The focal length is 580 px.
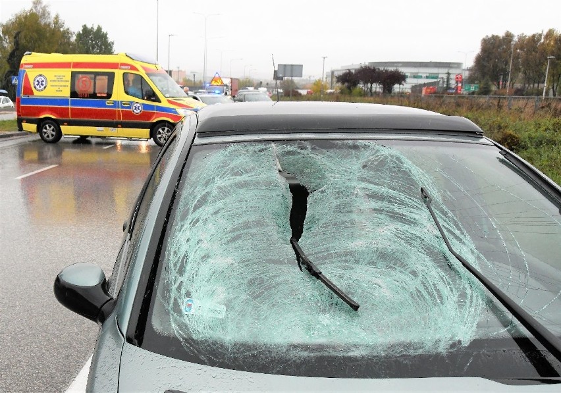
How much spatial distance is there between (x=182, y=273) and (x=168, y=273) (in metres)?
0.04

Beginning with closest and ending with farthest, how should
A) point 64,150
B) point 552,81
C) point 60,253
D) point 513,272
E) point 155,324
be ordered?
point 155,324 → point 513,272 → point 60,253 → point 64,150 → point 552,81

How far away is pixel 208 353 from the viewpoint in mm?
1386

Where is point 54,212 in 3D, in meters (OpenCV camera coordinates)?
(-2.99, 0.22, 7.70)

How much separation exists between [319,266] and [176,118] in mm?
14221

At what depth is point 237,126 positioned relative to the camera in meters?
2.02

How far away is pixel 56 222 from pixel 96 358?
6121 mm

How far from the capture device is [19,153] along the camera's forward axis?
14.1 meters

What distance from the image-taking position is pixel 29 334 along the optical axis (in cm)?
378

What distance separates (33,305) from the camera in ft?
14.1

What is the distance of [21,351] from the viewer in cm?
353

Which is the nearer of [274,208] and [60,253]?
[274,208]

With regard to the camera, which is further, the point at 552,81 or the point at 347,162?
the point at 552,81

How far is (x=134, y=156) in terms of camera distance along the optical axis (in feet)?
47.3

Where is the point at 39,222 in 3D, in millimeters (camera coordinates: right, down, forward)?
(-2950, 314, 7094)

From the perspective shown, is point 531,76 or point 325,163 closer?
point 325,163

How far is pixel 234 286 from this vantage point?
1.64 m

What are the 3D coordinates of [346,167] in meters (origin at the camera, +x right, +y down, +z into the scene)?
(0.24, -0.10, 2.08)

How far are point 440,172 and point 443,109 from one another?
1936 cm

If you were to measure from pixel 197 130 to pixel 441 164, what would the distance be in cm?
90

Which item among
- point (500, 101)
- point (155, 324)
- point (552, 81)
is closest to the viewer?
point (155, 324)

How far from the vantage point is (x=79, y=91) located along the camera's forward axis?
15.9 m

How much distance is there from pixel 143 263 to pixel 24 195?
804cm
